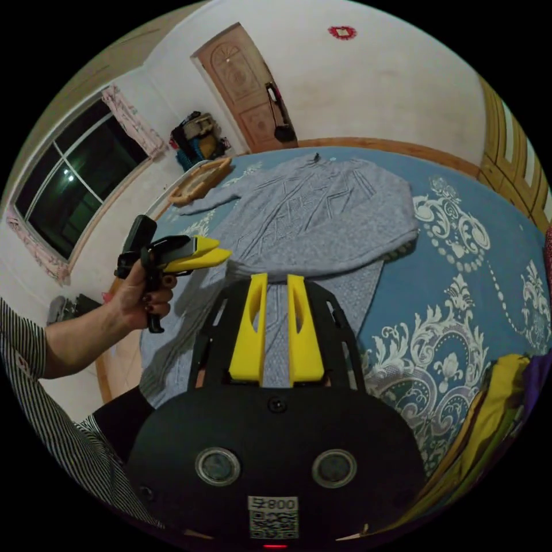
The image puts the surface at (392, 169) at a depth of 17.3 inches.
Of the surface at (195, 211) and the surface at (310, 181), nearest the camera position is the surface at (310, 181).
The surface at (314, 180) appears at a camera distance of 20.5 inches.
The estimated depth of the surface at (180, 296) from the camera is 19.2 inches.
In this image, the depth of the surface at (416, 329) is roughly 8.9 inches.
